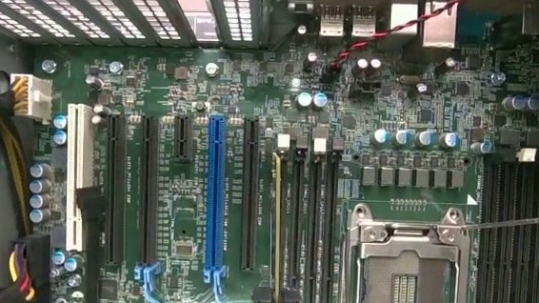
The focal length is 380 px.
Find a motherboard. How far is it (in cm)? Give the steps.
Position in the image: (248, 171)
Edge pixels: (32, 214), (499, 204)
Apparent size = √((499 - 32)² + (214 - 204)²) = 467 px
Real size ≈ 28.4 cm
Depth = focal length · real size / apparent size = 380 · 28.4 / 467 = 23.1 cm
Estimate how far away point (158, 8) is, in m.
0.174
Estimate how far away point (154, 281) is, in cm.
23.5
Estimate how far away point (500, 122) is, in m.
0.226
